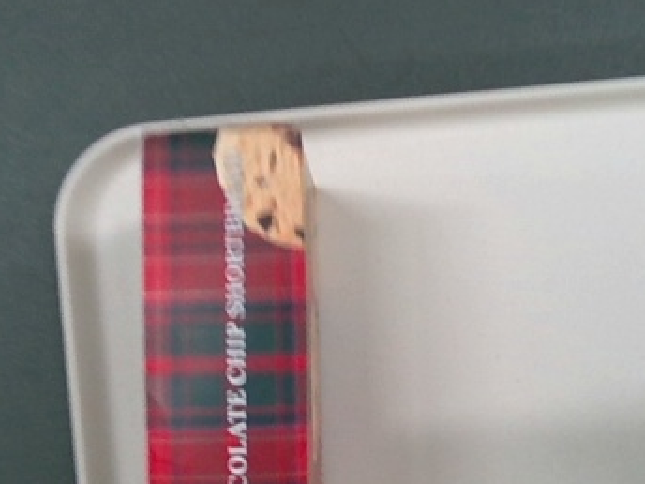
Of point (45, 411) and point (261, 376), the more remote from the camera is point (45, 411).
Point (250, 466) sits 15.3 centimeters from the camera.
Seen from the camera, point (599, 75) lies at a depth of 25.8 centimeters.
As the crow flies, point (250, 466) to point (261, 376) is 1.9 centimeters.
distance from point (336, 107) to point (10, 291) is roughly 12.6 centimeters
